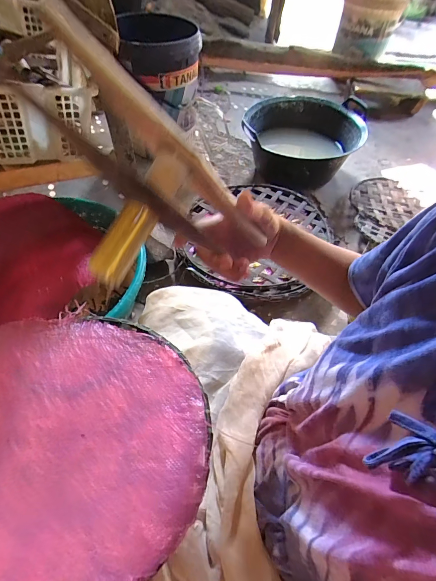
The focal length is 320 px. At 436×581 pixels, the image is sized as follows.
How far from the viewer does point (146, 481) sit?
0.381 m

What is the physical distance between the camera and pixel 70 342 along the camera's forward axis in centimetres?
48.4

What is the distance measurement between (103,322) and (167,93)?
0.885m

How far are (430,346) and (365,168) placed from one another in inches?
48.98

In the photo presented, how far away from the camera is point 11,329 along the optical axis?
1.609 ft

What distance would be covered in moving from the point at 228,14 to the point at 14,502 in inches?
107.79

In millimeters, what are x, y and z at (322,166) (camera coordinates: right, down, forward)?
(358, -423, 1083)

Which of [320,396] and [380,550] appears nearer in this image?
[380,550]

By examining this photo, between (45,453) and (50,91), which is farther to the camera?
(50,91)

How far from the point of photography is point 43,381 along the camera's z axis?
44.8cm

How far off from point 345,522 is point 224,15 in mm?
2690

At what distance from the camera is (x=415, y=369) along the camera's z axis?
0.246 metres

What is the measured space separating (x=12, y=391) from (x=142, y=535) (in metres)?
0.256

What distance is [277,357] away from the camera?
0.568 meters

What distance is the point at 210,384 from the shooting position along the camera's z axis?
0.581 m

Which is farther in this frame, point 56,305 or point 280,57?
point 280,57

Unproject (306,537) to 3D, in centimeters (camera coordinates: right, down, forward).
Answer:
(7.9, 22.1, 28.3)

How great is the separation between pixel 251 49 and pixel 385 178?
1.062 meters

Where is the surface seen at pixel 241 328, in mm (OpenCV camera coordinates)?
(49, 77, 645)

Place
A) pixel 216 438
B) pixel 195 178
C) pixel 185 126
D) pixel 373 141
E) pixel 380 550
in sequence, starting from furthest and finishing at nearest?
pixel 373 141, pixel 185 126, pixel 216 438, pixel 195 178, pixel 380 550

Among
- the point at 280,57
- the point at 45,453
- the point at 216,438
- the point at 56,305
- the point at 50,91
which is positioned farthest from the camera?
the point at 280,57

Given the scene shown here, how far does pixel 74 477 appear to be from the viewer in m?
0.383

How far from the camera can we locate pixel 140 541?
346 mm
